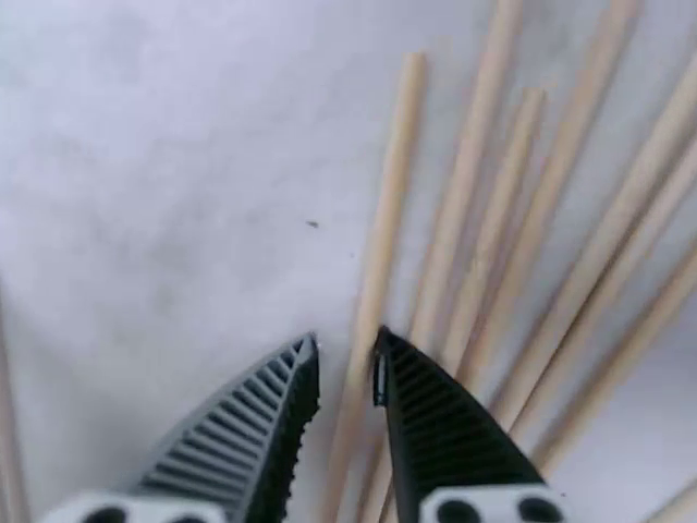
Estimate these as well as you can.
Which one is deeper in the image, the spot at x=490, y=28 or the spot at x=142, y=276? It would be the spot at x=142, y=276.
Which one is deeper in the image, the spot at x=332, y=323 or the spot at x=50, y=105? It would be the spot at x=332, y=323.
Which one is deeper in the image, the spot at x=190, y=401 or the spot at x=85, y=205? It would be the spot at x=190, y=401.
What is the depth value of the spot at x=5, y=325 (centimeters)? Roughly 12.7 centimeters from the viewpoint.
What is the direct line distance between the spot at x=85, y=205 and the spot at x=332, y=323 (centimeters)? About 6.5 centimeters.
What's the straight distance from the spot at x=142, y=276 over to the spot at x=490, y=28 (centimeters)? About 9.6 centimeters.
